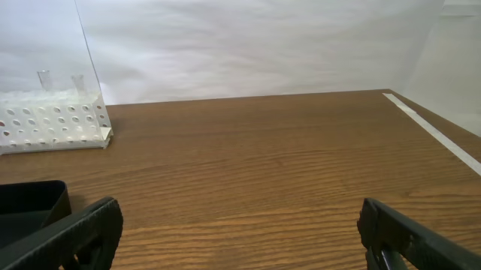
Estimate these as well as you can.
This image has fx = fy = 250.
Question: If the gripper moves 0.07 m in the direction it points, is it still short of the black tray at 34,202, or not?
Options: No | Yes
Answer: Yes

Question: For alignment with the black tray at 34,202, what lateral step should the arm take?
Options: left by 0.267 m | right by 0.267 m
Answer: left by 0.267 m

